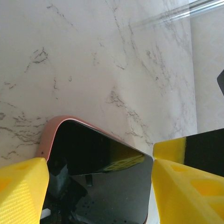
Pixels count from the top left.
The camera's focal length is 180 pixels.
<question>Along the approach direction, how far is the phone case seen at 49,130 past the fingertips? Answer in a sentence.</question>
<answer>Counting only the direction the gripper points, the phone case seen at 49,130 is ahead of the jaw tips by 17 mm.</answer>
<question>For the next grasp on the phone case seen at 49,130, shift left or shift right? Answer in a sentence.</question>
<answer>In this image, the phone case seen at 49,130 sits on the gripper's left.</answer>
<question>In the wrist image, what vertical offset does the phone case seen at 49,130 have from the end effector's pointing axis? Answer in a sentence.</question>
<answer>In the end effector frame, the vertical misalignment between the approach axis and the phone case seen at 49,130 is 11 mm up.</answer>
